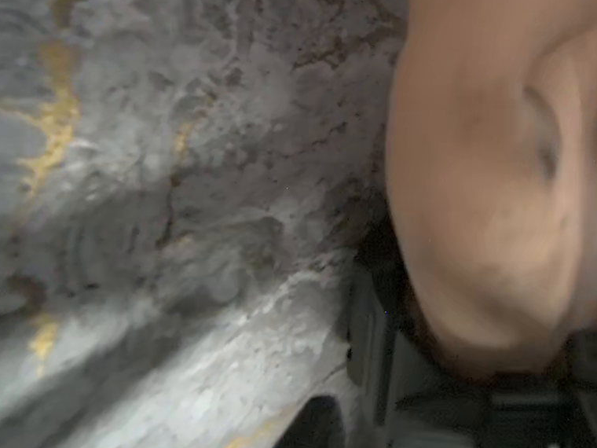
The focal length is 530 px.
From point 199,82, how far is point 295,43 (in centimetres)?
1.9

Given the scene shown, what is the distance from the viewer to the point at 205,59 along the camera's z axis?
9.4cm

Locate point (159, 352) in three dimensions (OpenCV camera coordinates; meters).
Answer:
(-0.023, 0.021, 0.112)

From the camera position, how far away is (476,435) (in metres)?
0.110

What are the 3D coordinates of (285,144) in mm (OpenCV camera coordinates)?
(-2, -15, 110)

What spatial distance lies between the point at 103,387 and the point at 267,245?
0.034m

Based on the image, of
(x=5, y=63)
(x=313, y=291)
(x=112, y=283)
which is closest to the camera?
(x=5, y=63)

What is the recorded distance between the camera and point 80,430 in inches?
4.28

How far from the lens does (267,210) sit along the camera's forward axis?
0.375ft

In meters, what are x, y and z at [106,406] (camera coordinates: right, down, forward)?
(-0.030, 0.028, 0.110)

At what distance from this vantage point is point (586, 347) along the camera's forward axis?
108 millimetres

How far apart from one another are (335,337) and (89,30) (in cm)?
8.7

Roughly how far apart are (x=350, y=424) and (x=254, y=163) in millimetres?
85

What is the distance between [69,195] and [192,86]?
23mm

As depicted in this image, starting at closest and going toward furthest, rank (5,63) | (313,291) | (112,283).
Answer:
(5,63) → (112,283) → (313,291)

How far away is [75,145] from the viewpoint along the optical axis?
0.293 feet

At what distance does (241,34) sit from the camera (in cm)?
9.6

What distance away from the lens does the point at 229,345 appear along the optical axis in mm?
121

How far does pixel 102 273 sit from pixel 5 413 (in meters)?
0.022

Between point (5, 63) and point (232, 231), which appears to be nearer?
point (5, 63)

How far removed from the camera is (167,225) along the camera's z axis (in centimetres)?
10.3

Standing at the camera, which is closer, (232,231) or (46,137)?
(46,137)
